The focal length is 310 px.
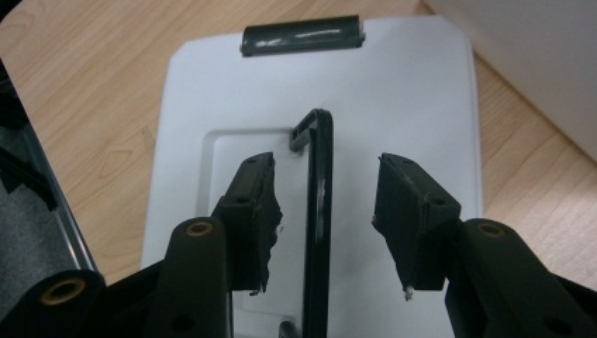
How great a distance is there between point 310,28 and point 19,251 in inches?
51.27

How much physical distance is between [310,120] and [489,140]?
0.10 m

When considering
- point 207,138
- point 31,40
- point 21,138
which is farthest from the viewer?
point 21,138

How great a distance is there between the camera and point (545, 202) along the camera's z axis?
152mm

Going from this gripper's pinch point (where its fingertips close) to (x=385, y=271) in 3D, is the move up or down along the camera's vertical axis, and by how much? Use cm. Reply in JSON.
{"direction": "down", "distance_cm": 4.1}

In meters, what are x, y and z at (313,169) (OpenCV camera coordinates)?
(0.006, 0.000, 0.113)

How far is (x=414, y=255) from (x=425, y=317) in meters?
0.08

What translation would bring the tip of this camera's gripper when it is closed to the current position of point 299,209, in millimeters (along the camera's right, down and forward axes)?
(-9, 13, 47)

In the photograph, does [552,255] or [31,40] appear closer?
[552,255]

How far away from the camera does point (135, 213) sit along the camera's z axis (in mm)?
209

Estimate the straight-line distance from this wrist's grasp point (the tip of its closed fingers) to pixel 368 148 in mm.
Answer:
53

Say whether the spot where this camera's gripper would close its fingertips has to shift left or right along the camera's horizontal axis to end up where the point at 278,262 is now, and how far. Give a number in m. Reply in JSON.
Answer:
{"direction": "left", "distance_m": 0.020}

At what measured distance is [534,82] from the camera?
14.5 centimetres

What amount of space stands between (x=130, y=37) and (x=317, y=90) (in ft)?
0.56

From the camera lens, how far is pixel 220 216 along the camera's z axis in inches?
3.01

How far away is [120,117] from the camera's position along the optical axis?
0.23 meters

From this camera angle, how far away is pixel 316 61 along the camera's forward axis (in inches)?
6.61

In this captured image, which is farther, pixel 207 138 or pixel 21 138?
pixel 21 138

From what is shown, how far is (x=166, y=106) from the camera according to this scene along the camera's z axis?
185 millimetres

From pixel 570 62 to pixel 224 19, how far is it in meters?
0.20

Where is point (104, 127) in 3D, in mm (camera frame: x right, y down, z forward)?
(-145, -31, 228)

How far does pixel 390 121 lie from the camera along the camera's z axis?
0.15 metres

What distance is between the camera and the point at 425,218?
75mm

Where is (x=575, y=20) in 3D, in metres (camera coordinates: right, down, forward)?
(0.100, -0.054, 0.110)

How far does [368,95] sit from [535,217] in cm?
10.4

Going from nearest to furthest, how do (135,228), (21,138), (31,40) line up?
(135,228) → (31,40) → (21,138)
